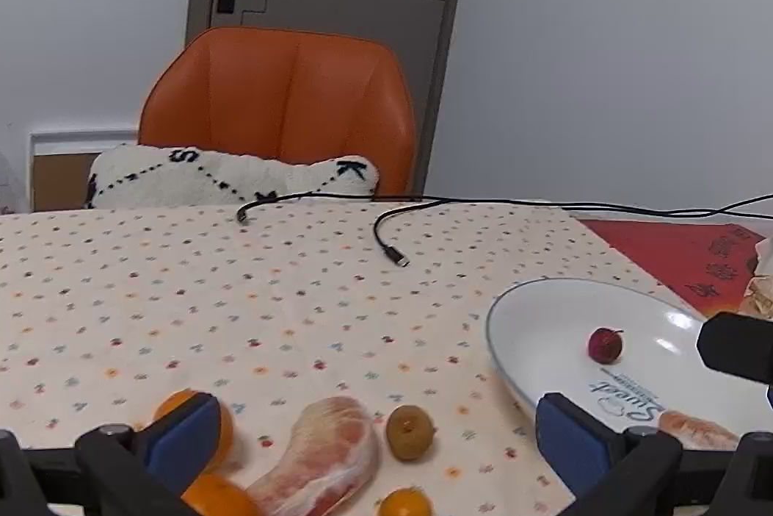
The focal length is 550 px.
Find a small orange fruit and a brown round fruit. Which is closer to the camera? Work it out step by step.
Small orange fruit: pixel (405, 515), depth ~ 21.2 cm
Brown round fruit: pixel (410, 432), depth ~ 25.7 cm
Depths: 21.2 < 25.7
Closer: small orange fruit
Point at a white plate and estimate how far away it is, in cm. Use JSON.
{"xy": [541, 328], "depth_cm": 36.6}
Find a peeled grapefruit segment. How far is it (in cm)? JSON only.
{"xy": [324, 464], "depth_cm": 23.1}
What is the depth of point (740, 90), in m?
0.827
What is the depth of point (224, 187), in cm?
82.2
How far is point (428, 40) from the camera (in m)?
1.751
